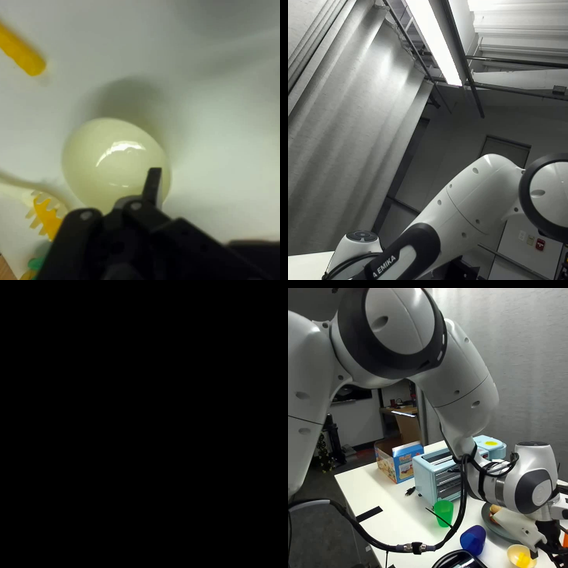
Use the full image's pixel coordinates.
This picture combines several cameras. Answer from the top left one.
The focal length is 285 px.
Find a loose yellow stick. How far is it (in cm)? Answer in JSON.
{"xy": [10, 46], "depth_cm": 20.7}
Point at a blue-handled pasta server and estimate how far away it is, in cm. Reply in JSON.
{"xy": [6, 188], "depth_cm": 26.3}
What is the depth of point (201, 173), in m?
0.234
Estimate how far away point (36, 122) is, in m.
0.240
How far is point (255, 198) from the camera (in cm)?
23.6
